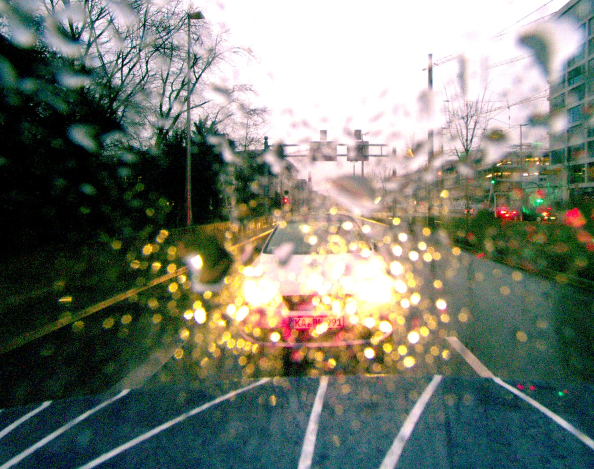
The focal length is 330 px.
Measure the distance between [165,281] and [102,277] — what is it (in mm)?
1187

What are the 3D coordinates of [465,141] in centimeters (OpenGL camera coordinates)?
(693, 378, -1272)

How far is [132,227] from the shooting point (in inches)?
507

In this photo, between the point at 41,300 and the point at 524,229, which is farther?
the point at 524,229

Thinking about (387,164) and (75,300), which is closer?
(75,300)

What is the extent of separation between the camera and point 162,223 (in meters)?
12.6

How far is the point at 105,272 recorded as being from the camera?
7.39 metres

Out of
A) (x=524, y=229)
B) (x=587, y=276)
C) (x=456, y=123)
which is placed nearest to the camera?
(x=587, y=276)

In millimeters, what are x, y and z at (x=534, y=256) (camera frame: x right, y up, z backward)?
(6776, -637, -8916)

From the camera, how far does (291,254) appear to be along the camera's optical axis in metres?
5.68

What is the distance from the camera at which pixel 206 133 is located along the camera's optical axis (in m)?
27.8

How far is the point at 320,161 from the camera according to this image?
28583 millimetres

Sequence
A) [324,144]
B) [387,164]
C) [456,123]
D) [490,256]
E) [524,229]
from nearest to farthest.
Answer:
[490,256]
[456,123]
[524,229]
[324,144]
[387,164]

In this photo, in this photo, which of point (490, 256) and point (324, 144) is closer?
point (490, 256)

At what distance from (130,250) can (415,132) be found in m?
20.5

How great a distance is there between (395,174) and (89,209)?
78.0 ft

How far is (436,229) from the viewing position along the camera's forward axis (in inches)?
767

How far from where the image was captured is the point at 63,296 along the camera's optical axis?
632 cm

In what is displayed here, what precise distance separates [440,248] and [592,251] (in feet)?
14.9

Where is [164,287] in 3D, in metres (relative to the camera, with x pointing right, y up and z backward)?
(-2.88, -1.15, -7.83)

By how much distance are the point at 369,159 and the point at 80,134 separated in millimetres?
23340

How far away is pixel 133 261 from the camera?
838cm

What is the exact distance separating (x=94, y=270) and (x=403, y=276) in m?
6.55
